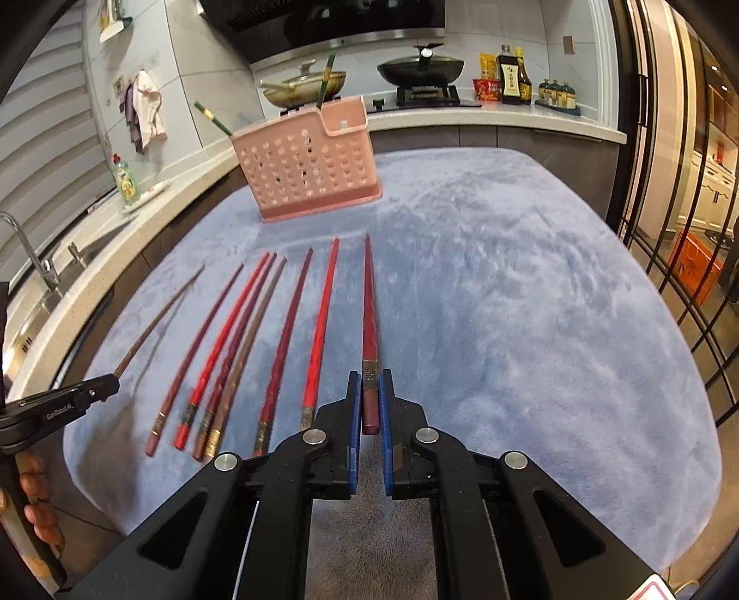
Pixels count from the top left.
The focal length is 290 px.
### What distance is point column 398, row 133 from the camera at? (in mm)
713 millimeters

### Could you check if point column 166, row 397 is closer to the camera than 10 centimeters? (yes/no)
no

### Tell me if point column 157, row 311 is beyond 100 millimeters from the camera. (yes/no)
yes

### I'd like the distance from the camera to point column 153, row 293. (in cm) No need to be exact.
34 centimeters

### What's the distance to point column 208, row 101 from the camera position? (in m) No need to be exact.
0.71 meters

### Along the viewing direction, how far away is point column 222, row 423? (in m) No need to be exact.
0.17 meters

